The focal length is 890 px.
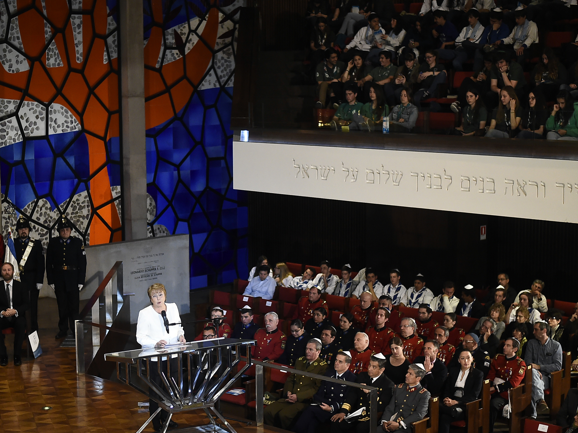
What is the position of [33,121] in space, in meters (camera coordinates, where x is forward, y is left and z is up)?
(13.46, 3.89, 1.45)

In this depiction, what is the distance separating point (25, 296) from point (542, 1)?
7812 millimetres

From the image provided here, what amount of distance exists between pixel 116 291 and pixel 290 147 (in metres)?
3.80

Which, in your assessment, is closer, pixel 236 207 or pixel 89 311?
pixel 89 311

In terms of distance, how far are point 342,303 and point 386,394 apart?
3878mm

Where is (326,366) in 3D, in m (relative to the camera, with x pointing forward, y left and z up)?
(8.80, -0.37, -1.48)

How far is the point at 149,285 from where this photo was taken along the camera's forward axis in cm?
1160

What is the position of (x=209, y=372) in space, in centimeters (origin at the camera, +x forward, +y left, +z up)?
(719, 65, -126)

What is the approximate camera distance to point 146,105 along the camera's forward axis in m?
14.9

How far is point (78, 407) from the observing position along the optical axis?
8.44 metres

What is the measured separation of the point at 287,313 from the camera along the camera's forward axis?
1184cm

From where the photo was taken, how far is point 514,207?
1081 cm

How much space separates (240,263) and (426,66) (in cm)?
616

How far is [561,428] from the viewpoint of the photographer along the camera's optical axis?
7.56 m

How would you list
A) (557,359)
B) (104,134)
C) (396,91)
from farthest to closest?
(104,134), (396,91), (557,359)

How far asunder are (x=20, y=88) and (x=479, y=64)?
21.9ft

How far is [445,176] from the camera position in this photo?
37.2 ft

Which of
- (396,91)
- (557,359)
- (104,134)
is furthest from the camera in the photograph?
(104,134)

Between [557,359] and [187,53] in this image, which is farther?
[187,53]

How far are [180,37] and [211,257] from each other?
154 inches

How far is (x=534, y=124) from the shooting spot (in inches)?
412

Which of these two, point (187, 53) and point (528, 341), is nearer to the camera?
point (528, 341)

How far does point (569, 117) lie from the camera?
10.1 meters
